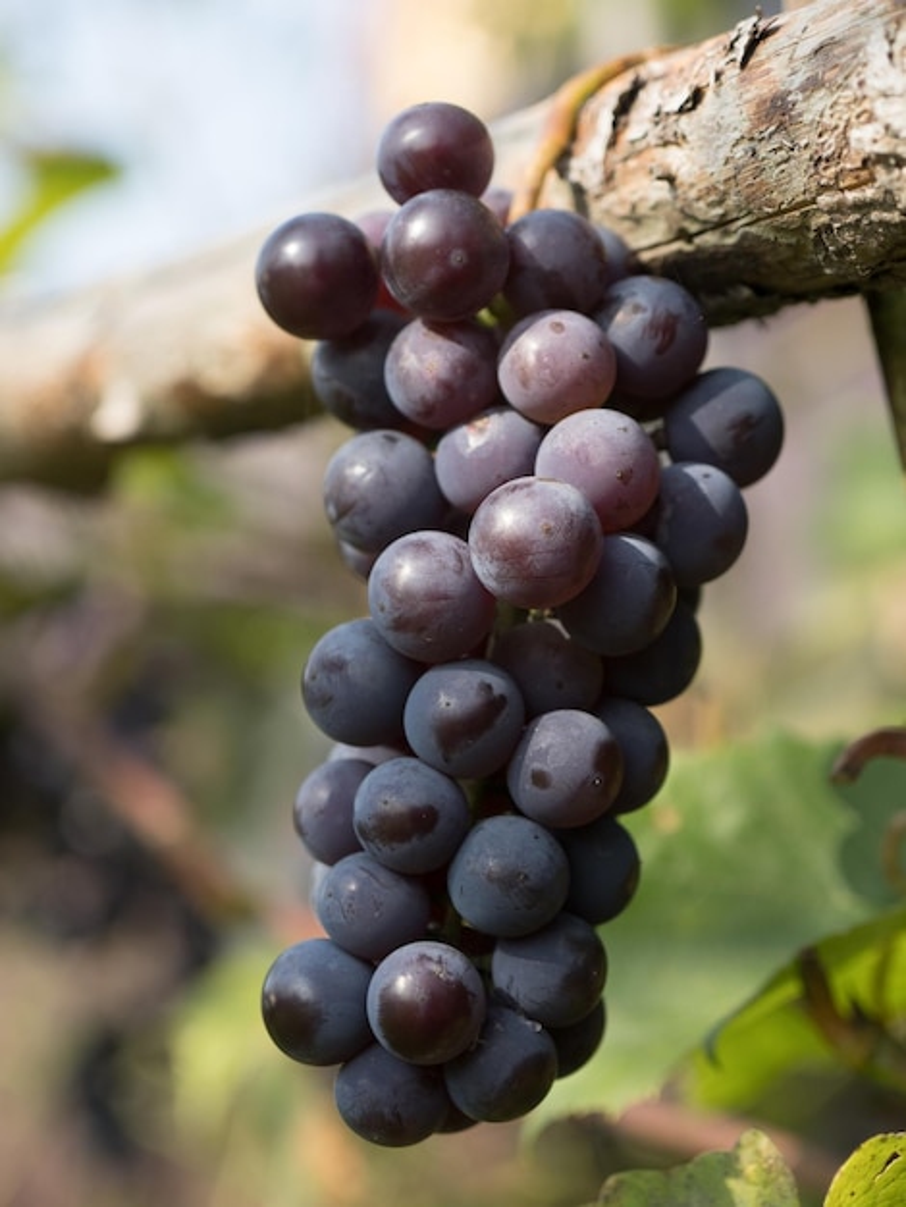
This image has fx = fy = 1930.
Input: Tell me the width of the dark purple grape near (317, 1003) in the real world. Measure in mm. A rough figure will do.
Output: 17 mm
Input: What's the end-to-end length of the bunch of grapes (mm)? A rough figure will do.
Output: 142 mm
Input: the depth at the bunch of grapes (mm)? A rough figure will do.
Output: 274 mm
Input: What distance separates the dark purple grape near (317, 1003) from the camera (mm)? A rough figure will do.
Output: 266 mm
